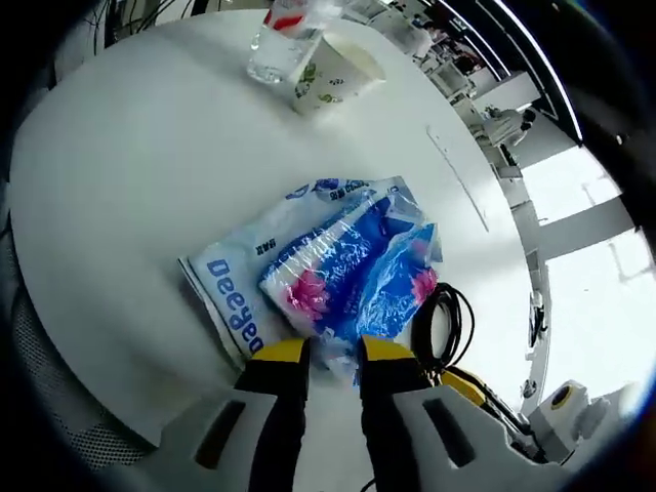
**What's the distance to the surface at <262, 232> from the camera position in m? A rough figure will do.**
0.13 metres

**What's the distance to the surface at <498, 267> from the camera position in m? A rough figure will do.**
0.45 metres

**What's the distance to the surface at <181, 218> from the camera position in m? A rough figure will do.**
0.11 metres

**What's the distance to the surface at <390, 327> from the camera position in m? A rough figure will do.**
0.15 metres

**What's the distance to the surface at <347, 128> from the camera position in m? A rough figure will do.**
0.22 metres

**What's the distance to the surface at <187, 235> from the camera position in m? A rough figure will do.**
0.11 metres

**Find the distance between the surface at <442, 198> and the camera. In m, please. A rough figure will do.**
0.31 metres

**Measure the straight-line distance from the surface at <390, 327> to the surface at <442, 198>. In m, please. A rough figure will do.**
0.25 metres

